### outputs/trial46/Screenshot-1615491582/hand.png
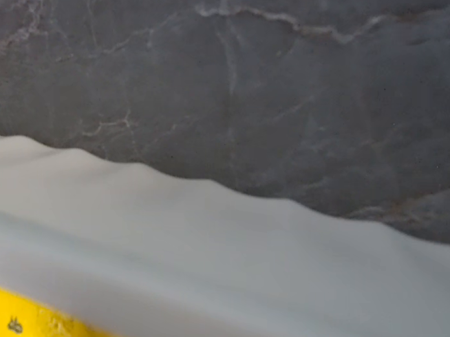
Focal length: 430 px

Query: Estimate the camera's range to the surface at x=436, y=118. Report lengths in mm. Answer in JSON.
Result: {"answer_mm": 94}
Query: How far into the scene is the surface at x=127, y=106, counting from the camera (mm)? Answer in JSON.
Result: {"answer_mm": 102}
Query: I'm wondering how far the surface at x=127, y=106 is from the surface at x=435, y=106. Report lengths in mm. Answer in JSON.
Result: {"answer_mm": 61}
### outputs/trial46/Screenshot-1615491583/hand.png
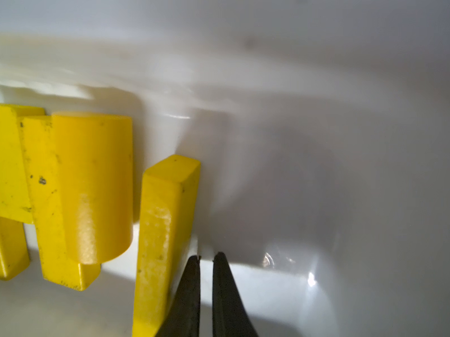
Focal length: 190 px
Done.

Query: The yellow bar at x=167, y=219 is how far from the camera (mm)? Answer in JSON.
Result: {"answer_mm": 67}
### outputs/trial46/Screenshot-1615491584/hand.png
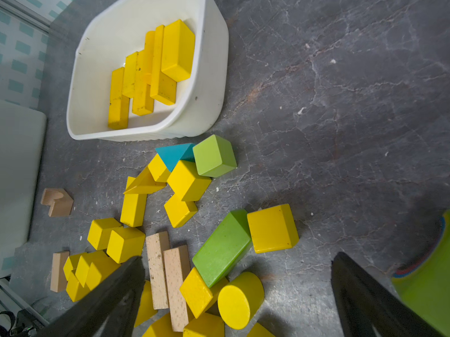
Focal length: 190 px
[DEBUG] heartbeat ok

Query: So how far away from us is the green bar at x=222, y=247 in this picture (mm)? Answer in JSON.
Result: {"answer_mm": 167}
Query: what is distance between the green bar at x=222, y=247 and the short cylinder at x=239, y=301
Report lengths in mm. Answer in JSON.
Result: {"answer_mm": 40}
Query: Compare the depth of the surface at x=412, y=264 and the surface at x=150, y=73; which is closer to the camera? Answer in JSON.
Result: {"answer": "surface at x=412, y=264"}
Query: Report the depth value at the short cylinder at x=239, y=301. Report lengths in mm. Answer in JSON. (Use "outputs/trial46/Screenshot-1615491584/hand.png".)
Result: {"answer_mm": 153}
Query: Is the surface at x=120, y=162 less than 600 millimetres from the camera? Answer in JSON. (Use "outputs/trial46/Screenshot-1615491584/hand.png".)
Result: {"answer": true}
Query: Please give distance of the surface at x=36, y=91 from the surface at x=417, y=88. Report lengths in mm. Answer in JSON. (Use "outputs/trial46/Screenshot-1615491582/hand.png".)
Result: {"answer_mm": 84}
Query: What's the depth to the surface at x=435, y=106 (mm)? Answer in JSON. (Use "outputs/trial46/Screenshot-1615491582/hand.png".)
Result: {"answer_mm": 93}
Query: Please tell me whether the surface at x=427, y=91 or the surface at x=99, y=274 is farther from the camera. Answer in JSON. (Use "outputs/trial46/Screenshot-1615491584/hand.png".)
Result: {"answer": "surface at x=99, y=274"}
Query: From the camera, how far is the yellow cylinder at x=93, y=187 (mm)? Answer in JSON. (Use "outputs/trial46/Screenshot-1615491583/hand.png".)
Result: {"answer_mm": 69}
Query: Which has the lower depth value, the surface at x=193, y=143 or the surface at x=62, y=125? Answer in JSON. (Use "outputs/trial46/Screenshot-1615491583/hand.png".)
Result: {"answer": "surface at x=62, y=125"}
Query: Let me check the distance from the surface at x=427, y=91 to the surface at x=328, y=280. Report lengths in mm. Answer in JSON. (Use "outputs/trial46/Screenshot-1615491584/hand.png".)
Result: {"answer_mm": 149}
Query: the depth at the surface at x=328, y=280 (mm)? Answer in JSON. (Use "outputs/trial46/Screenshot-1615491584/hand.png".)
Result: {"answer_mm": 147}
